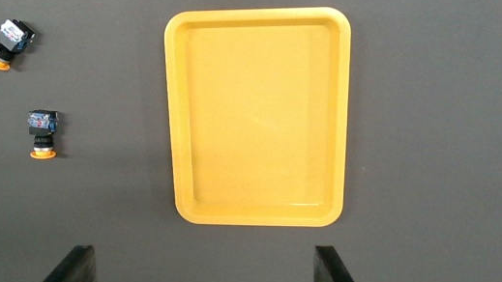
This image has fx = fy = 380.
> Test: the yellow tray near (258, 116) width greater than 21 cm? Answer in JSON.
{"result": true}
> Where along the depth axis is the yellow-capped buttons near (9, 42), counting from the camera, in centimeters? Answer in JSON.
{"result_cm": 57.9}
